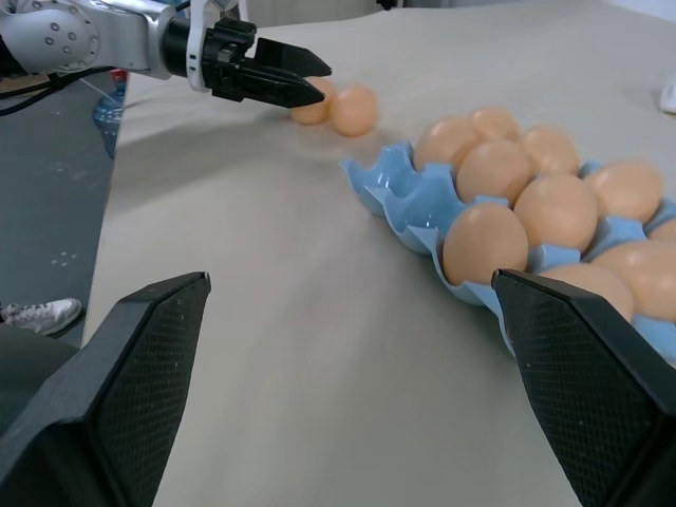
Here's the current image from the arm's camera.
**Question:** From this vantage point, how far off is the point at [141, 381]?
[a] 37 mm
[b] 66 mm
[c] 116 mm
[d] 205 mm
**Answer:** b

**Question:** Distance of the point at [448, 303] from the lens?
[a] 232 mm
[b] 95 mm
[c] 148 mm
[d] 60 mm
**Answer:** a

**Question:** Between the point at [223, 40] and the point at [247, 456], what's closest to the camera?
[a] the point at [223, 40]
[b] the point at [247, 456]
**Answer:** b

**Question:** the camera and the point at [558, 137] more than 100 mm apart?
[a] No
[b] Yes
**Answer:** b

